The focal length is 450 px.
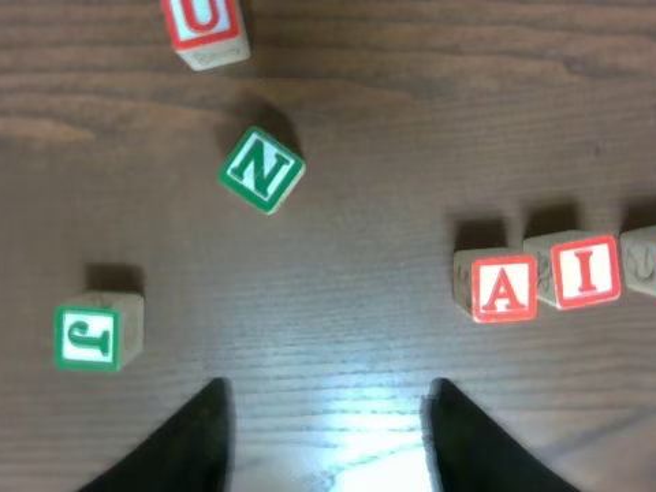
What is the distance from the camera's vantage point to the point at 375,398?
0.241 m

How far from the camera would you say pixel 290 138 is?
8.89 inches

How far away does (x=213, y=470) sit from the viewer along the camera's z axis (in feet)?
0.280

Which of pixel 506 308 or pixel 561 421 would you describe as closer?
pixel 506 308

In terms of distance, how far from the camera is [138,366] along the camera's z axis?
23.7 centimetres

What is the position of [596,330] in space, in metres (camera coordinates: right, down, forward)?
(0.145, 0.046, 0.239)

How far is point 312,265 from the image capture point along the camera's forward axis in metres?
0.233

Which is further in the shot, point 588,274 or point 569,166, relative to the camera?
point 569,166

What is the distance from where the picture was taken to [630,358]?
0.241m

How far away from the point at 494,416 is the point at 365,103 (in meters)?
0.182

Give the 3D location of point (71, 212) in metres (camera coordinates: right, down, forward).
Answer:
(-0.133, -0.017, 0.228)

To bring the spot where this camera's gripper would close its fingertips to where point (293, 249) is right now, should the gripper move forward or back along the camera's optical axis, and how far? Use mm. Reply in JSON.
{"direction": "forward", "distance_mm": 136}

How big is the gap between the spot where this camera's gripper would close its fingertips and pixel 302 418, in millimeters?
159

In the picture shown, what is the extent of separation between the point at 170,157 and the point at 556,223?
20.4cm

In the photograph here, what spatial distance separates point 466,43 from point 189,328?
0.672 ft

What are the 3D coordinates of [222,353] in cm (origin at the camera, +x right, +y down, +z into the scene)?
(-5.7, 5.7, 23.7)

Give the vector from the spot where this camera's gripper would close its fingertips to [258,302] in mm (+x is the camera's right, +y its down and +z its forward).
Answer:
(-35, -4, 139)

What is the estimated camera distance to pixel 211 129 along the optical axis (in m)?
0.224

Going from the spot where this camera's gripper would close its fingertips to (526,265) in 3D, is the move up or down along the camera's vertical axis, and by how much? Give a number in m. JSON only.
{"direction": "up", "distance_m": 0.025}

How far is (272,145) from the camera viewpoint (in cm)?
19.6

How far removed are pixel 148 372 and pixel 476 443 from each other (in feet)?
0.692

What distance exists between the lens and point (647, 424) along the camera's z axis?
246 millimetres

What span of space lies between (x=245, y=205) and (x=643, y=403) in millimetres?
243

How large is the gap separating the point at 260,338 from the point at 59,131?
14.7 centimetres

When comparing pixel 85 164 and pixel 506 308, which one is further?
pixel 85 164
